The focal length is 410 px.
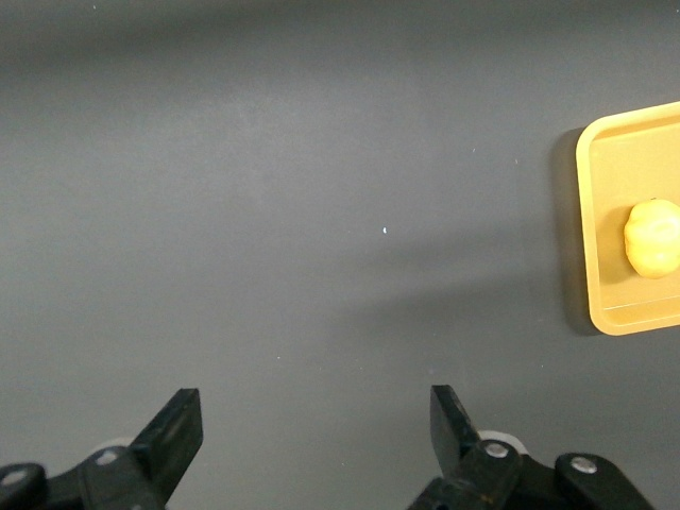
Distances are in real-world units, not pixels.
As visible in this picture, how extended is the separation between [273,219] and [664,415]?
1.935 feet

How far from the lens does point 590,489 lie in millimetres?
90

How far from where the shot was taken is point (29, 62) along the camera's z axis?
48.2 centimetres

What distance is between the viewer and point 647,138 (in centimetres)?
48.6

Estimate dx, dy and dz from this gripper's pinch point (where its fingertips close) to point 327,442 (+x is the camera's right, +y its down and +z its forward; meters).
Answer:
(-0.011, 0.193, 0.408)

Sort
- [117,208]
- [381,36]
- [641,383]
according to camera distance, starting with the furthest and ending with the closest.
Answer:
[641,383] > [117,208] > [381,36]

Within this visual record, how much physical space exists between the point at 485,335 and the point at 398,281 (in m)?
0.136

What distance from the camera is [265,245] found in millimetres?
522

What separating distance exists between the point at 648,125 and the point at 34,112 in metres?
0.730

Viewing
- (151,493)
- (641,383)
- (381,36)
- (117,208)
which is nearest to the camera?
(151,493)

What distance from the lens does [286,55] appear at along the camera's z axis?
47.7 centimetres

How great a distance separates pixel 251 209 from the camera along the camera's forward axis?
1.685 ft

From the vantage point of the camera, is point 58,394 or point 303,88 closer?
point 303,88

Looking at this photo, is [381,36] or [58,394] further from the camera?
[58,394]

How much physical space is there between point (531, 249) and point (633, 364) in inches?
8.55

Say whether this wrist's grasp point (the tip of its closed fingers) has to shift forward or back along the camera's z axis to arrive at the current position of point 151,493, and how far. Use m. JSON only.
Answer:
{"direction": "back", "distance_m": 0.079}

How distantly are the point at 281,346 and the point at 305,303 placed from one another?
6.9 centimetres

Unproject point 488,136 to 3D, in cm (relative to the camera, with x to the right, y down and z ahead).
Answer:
(17.3, -14.7, 49.0)

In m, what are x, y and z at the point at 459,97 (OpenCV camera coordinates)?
(0.137, -0.191, 0.482)

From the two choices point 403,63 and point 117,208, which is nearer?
point 403,63

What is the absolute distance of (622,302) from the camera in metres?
0.524

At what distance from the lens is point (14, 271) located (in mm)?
531

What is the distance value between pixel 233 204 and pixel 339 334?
0.704 feet

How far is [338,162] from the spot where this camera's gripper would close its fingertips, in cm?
38.1

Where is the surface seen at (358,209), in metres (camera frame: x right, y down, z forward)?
(0.019, -0.061, 0.510)

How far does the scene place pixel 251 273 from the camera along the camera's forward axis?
52.9 cm

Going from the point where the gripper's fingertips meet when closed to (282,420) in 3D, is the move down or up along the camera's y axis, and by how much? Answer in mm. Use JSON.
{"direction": "down", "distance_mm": 160}
